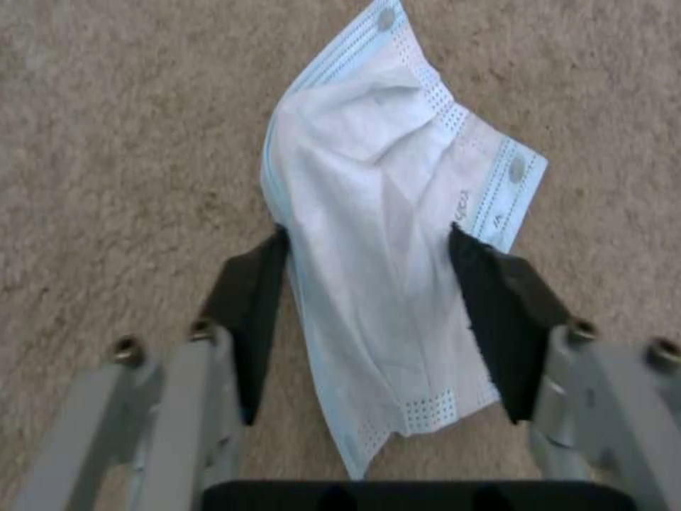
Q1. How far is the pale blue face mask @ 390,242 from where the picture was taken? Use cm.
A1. 11.7

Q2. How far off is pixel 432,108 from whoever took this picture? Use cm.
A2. 13.5

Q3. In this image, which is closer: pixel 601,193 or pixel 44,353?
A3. pixel 44,353

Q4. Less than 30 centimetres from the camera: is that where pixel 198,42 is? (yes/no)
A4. yes

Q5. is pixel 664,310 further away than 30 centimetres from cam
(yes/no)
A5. no

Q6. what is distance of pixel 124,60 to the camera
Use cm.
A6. 13.2

